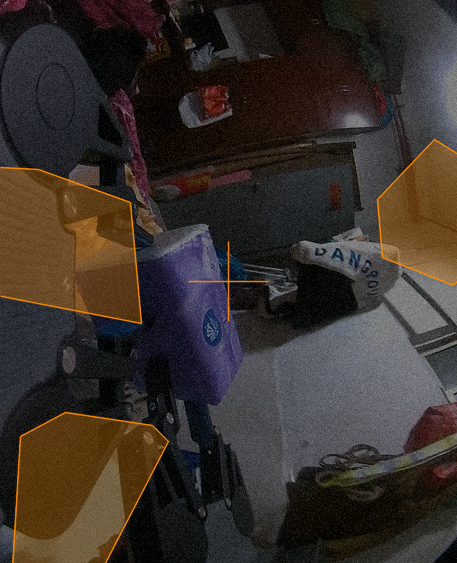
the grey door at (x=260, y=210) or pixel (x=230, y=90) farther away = grey door at (x=260, y=210)
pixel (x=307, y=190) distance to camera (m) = 2.30
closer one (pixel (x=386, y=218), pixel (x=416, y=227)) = pixel (x=416, y=227)
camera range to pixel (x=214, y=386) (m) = 0.17
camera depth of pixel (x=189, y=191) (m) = 2.40
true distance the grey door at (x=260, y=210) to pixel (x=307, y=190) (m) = 0.52
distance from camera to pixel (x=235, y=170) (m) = 2.41
